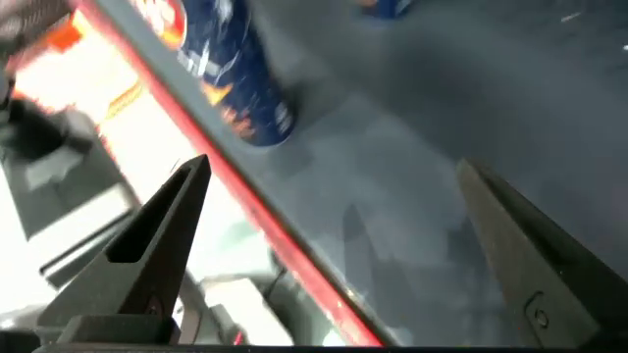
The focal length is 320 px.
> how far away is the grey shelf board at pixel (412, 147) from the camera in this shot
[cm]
29.9 cm
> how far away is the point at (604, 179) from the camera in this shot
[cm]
26.1 cm
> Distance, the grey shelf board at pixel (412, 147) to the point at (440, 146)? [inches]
1.0 in
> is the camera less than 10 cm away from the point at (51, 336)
Yep
